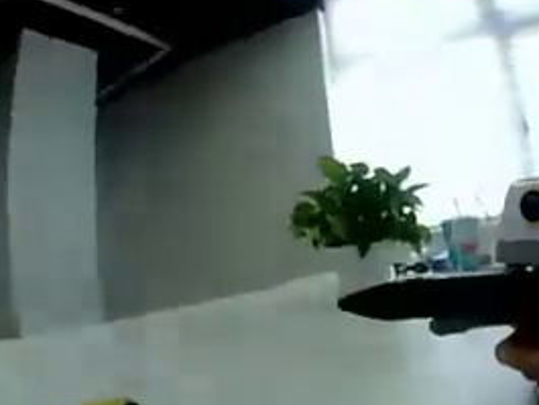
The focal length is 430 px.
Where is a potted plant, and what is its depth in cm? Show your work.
Location: (361, 216)
Edge pixels: (319, 159), (401, 261)
Size in pixels = √((401 − 319)² + (261 − 159)²) = 131 px
Physical size ≈ 34.4 cm
Depth = focal length × physical size / size in pixels = 430 × 34.4 / 131 = 112.9 cm
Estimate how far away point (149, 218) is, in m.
3.393
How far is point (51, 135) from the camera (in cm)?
254.6
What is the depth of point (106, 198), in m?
3.675
